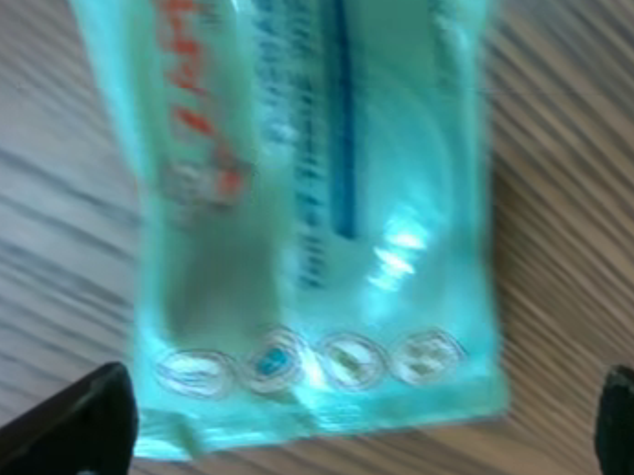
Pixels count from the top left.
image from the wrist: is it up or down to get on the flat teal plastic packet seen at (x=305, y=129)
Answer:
up
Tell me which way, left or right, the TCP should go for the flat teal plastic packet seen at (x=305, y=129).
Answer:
left
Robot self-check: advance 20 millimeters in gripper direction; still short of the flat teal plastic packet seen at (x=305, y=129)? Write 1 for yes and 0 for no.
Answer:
1
